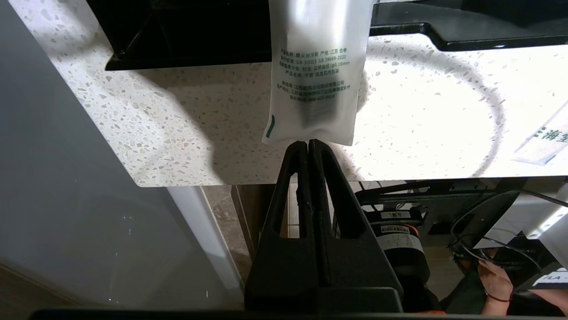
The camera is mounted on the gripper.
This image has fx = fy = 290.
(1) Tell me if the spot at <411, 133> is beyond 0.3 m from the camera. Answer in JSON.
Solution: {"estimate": false}
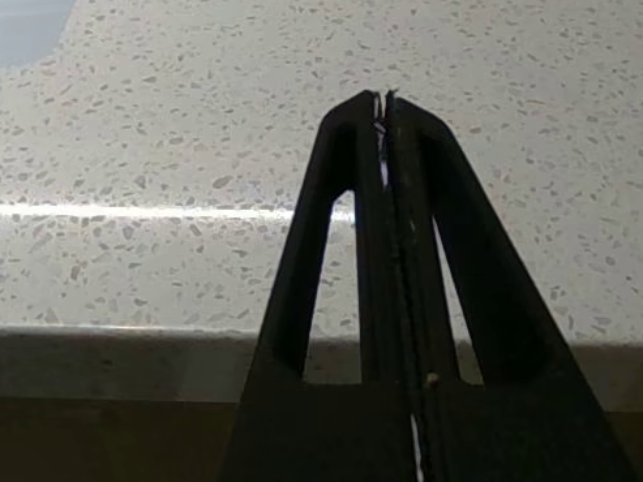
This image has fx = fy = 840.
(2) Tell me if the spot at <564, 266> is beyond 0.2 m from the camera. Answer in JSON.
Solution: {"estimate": true}
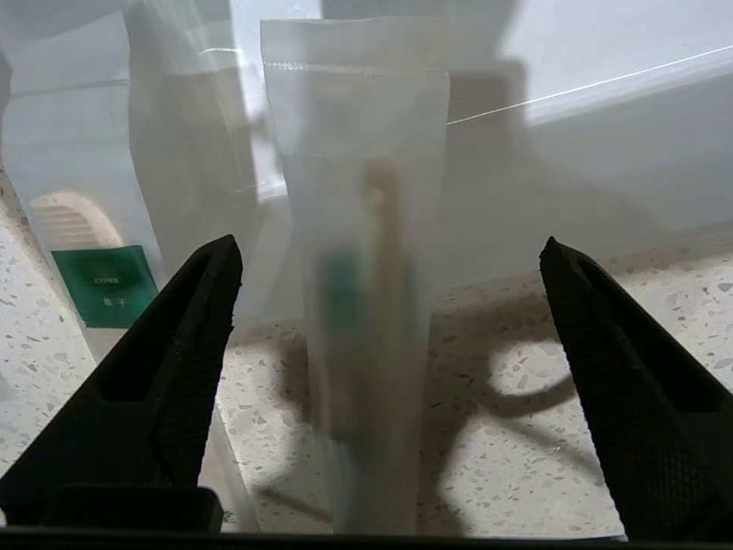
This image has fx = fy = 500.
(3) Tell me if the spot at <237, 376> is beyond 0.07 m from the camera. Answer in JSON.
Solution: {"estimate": true}
